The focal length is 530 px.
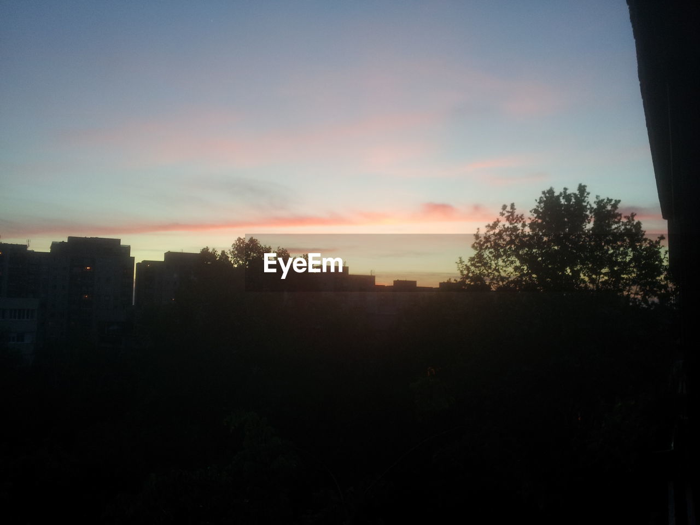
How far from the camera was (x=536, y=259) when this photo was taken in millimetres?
25469

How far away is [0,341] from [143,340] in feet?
34.7

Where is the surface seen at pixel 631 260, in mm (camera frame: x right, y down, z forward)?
(13780, -120, 25828)

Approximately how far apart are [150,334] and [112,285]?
162ft

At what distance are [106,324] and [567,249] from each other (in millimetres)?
51213

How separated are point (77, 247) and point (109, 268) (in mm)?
5638

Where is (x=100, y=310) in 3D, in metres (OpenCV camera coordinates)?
(-36.57, 7.02, 77.56)

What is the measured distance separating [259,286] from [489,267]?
51.1 ft

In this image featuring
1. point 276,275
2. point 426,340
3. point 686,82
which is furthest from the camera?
point 276,275

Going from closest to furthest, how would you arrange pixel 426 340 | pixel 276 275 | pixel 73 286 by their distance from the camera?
pixel 426 340, pixel 276 275, pixel 73 286

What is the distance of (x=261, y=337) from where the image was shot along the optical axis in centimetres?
2783

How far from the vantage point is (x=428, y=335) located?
2323 cm

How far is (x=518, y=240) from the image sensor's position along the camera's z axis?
1027 inches

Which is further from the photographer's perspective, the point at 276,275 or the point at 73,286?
the point at 73,286

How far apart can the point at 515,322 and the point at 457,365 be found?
3.03 meters

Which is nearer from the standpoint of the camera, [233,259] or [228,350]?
[228,350]

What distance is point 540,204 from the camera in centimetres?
2823

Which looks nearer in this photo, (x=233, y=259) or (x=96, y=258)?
(x=233, y=259)

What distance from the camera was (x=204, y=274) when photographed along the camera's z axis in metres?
33.8

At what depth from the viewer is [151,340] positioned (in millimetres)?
34000

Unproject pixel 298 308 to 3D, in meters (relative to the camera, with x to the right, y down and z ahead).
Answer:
(-2.86, 2.53, 29.28)

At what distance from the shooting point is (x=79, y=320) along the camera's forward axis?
249ft

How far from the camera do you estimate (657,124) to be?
1.55 m
